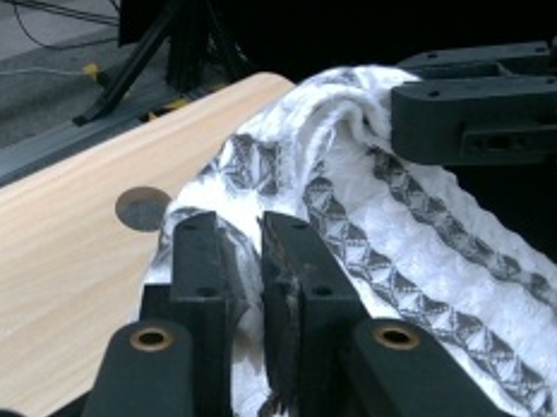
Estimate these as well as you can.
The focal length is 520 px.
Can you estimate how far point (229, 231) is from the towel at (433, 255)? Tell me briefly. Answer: Going straight from the towel at (433, 255) to point (229, 231) covers 3.8 in.
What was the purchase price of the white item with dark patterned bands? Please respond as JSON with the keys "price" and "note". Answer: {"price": null, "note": "The price cannot be determined from the photo."}
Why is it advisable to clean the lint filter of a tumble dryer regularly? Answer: Regular cleaning maintains good airflow and reduces the risk of fire.
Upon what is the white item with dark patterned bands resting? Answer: It is resting on a light wooden tabletop.
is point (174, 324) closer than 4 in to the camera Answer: yes
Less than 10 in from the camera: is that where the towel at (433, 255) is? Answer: yes
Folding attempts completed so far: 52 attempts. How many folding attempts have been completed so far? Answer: A total of 52 attempts have been completed so far.
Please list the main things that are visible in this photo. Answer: A patterned towel, a wooden table, black gripper parts, a black stand and cables.
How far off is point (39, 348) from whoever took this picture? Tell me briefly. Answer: The camera is separated from point (39, 348) by 12.4 in.
